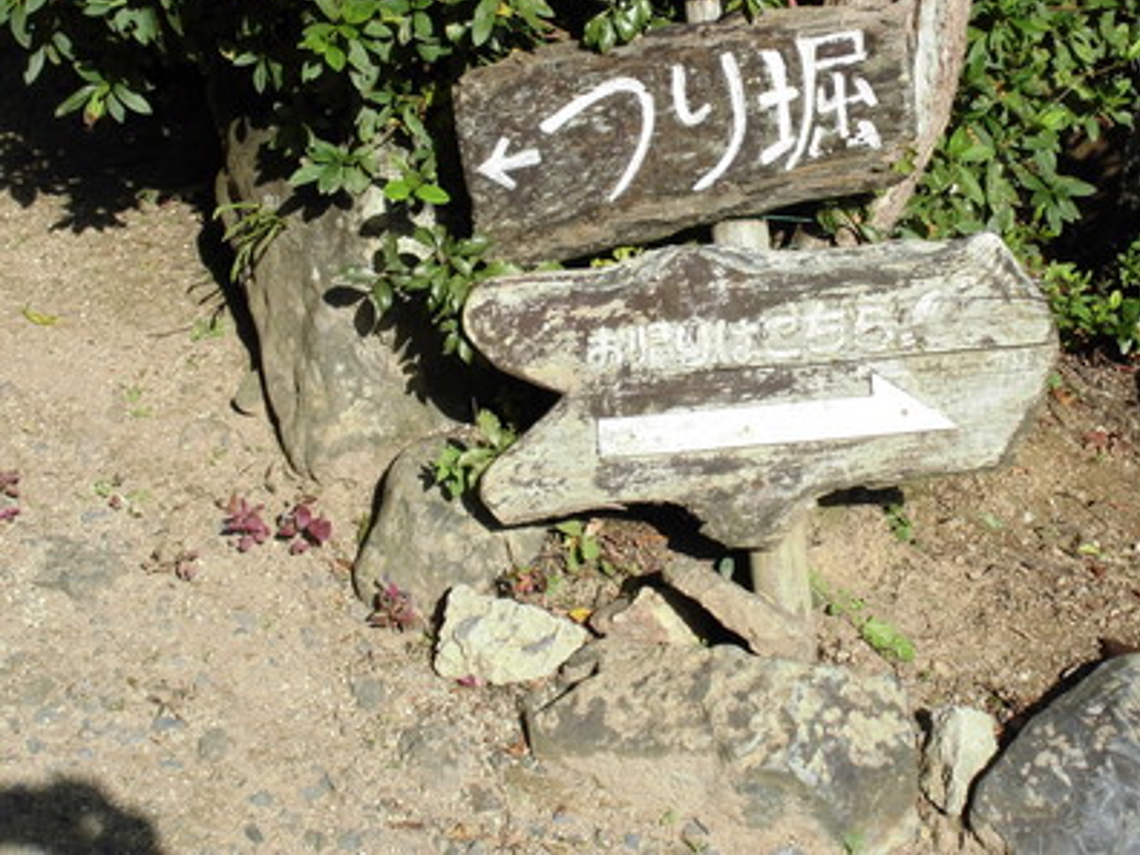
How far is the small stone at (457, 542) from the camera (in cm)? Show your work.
Endpoints: (354, 583), (546, 532)
True span ~ 24.4 cm
Apparent span = sqrt((546 - 354)**2 + (583 - 532)**2) = 199 px
Focal length ~ 2320 px
Distance = focal length * true span / apparent span = 2320 * 24.4 / 199 = 284.5 cm
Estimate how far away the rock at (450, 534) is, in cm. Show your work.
Endpoints: (354, 584), (546, 531)
True span ~ 24.4 cm
Apparent span = sqrt((546 - 354)**2 + (584 - 531)**2) = 199 px
Distance = focal length * true span / apparent span = 2320 * 24.4 / 199 = 284.5 cm
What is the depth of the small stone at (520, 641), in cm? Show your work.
Endpoints: (444, 603), (585, 643)
True span ~ 17.0 cm
Apparent span = sqrt((585 - 444)**2 + (643 - 603)**2) = 147 px
Distance = focal length * true span / apparent span = 2320 * 17.0 / 147 = 268.3 cm
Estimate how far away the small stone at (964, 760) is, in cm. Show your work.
Endpoints: (969, 706), (947, 816)
True span ~ 11.9 cm
Apparent span = sqrt((969 - 947)**2 + (816 - 706)**2) = 112 px
Distance = focal length * true span / apparent span = 2320 * 11.9 / 112 = 246.5 cm
